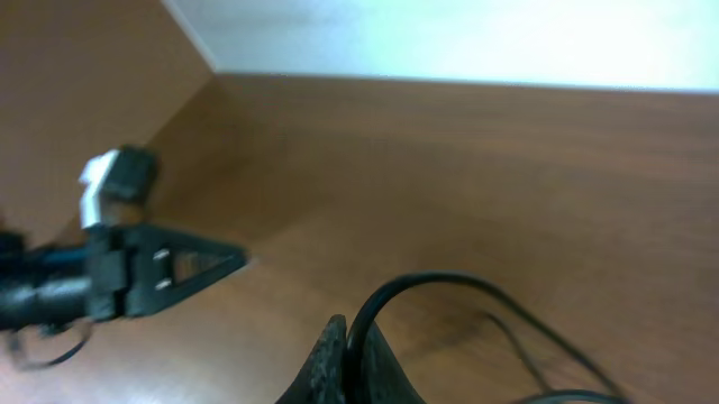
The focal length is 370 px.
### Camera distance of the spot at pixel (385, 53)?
66.2 cm

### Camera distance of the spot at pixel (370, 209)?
53.1 cm

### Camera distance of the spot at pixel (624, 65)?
48.1 cm

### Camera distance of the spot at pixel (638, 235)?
38.6 cm

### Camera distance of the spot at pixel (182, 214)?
67.3 cm

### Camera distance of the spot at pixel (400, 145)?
58.9 cm

